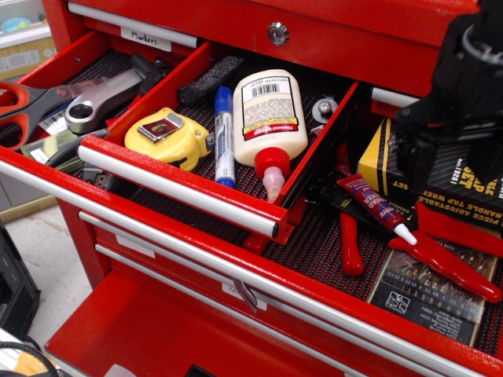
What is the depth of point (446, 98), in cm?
30.1
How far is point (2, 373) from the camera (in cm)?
25.6
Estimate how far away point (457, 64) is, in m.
0.284
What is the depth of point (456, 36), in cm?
28.1
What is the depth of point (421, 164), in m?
0.309
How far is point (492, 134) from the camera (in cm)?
31.4
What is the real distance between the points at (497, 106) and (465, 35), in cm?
4.8
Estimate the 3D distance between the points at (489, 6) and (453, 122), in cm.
6.9
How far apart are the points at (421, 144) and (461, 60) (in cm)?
5.3
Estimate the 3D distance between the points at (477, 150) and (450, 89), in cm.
6.9
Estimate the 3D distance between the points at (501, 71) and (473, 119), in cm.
3.4
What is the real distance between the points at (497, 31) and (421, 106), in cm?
6.1
